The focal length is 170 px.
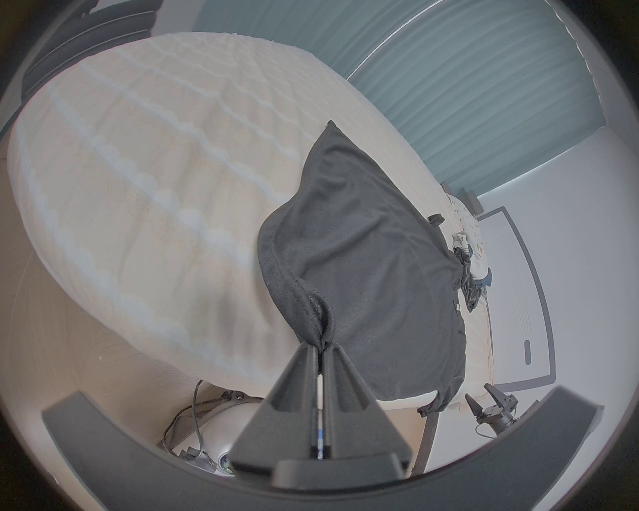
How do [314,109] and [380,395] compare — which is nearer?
[380,395]

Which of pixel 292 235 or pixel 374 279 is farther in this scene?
pixel 374 279

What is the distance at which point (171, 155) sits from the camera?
0.373 ft

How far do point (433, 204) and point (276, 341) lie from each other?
843mm

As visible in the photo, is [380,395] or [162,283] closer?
[162,283]

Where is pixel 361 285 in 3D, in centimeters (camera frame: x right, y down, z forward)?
(4.9, 3.5, 19.1)

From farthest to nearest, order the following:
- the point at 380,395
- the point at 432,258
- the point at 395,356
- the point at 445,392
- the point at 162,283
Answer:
the point at 432,258 > the point at 445,392 > the point at 395,356 > the point at 380,395 > the point at 162,283

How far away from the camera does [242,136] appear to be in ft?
0.564

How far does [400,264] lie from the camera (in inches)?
10.31

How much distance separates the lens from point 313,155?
0.225 metres

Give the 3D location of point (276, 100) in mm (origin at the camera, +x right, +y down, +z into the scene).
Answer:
(-75, -276, 240)

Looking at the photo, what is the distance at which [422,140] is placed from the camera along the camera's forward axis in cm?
122.7

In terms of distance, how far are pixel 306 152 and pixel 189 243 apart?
0.669 feet

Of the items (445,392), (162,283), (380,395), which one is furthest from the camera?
(445,392)

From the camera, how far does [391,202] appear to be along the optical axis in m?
0.336

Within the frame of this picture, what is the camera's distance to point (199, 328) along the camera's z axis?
0.097m

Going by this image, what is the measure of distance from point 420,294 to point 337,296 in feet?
0.654

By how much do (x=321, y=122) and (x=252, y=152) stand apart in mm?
221

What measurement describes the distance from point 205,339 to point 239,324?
2.6cm

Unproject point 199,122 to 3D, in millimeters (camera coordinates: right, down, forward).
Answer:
(-133, -148, 139)

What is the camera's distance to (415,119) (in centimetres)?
109.6

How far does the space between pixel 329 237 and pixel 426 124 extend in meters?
1.693

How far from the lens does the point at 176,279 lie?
0.097 metres
